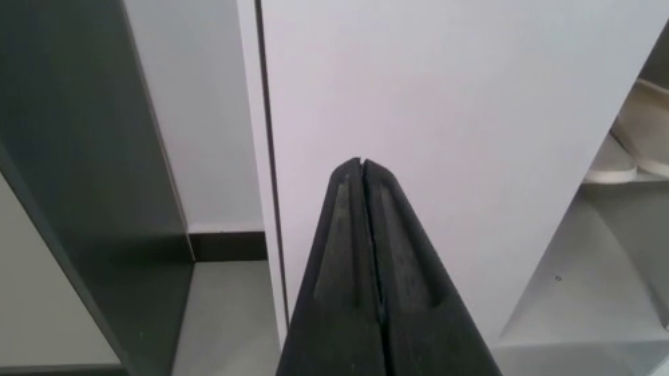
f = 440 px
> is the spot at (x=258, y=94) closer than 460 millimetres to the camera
Yes.
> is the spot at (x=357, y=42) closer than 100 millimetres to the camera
No.
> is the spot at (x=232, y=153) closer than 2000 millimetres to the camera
Yes.
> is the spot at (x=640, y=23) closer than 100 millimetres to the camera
No.
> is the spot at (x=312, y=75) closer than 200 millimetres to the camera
No.
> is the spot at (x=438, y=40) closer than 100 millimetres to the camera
No.
